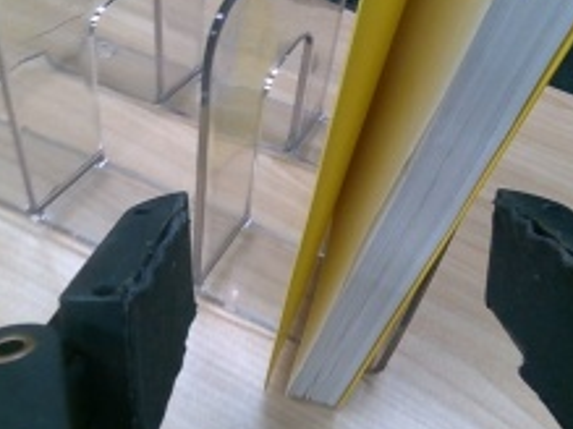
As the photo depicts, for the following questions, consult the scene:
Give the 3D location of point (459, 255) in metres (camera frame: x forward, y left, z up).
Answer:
(0.269, -0.082, -0.019)

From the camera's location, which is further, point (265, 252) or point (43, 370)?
point (265, 252)

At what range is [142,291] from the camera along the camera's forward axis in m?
0.073

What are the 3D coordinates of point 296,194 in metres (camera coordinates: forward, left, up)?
(0.281, -0.005, 0.010)

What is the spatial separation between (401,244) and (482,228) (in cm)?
15.6

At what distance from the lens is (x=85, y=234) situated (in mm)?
250

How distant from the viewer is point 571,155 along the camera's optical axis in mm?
334

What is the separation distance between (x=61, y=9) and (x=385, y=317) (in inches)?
6.92

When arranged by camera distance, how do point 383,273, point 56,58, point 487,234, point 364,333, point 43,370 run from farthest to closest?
point 487,234, point 56,58, point 364,333, point 383,273, point 43,370

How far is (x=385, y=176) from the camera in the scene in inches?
5.40

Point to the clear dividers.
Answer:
(66, 74)

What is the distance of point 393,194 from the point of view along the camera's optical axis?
13.3 centimetres

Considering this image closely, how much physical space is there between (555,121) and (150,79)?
0.831 feet

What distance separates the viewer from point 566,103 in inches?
14.61

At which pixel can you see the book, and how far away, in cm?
(448, 124), 11.6 cm

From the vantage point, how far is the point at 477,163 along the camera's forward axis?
0.121 meters

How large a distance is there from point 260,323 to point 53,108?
0.419 ft

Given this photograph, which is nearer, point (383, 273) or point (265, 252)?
point (383, 273)

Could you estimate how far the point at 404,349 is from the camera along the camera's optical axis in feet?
0.759
